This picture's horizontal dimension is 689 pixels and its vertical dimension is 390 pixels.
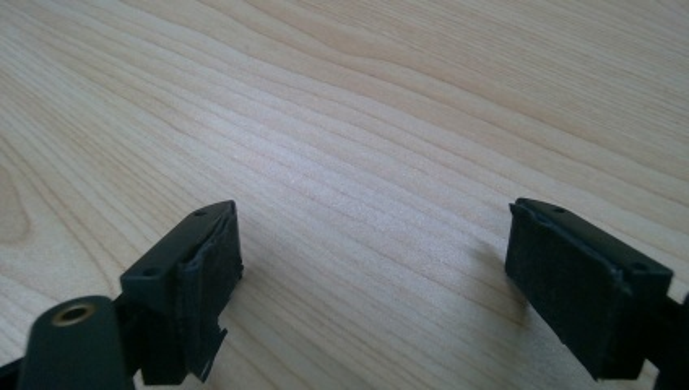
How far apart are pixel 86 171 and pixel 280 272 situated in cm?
7.7

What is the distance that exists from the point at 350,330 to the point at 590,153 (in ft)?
0.338

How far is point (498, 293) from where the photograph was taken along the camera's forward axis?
0.329ft

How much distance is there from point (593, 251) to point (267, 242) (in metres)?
0.081

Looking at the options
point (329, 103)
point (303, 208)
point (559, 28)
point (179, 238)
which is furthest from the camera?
point (559, 28)

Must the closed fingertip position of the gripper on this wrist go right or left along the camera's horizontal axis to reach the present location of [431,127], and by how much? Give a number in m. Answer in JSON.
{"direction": "right", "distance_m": 0.023}

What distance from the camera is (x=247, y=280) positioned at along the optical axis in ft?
0.333

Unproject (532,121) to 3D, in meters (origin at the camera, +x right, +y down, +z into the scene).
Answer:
(0.070, -0.027, 0.130)

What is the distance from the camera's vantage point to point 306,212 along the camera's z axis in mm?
112

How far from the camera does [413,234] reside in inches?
4.29

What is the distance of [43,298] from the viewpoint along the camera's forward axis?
98 millimetres

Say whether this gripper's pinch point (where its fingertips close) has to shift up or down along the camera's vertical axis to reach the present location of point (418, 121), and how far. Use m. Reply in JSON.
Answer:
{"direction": "up", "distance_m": 0.034}

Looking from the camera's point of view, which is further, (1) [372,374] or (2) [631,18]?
(2) [631,18]

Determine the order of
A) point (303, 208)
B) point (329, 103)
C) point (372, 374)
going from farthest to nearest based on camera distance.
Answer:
point (329, 103)
point (303, 208)
point (372, 374)

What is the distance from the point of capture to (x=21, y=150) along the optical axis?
123mm

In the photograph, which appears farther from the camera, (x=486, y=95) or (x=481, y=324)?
(x=486, y=95)

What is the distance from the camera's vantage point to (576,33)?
0.154 meters

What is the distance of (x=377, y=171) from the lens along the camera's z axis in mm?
120

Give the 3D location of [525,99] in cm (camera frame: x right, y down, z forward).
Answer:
(7.0, -3.6, 13.5)

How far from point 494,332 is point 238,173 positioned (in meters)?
0.092

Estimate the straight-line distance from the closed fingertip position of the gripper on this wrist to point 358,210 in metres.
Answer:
0.005

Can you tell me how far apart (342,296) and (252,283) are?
0.026 metres

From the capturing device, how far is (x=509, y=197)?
11.6 centimetres

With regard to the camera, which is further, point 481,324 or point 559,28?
point 559,28

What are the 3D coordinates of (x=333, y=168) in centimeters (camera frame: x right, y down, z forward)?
(-0.3, -0.9, 12.1)

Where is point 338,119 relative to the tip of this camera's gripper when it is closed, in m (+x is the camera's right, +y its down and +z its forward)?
(-0.011, -0.034, 0.019)

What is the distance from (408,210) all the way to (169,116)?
0.094 m
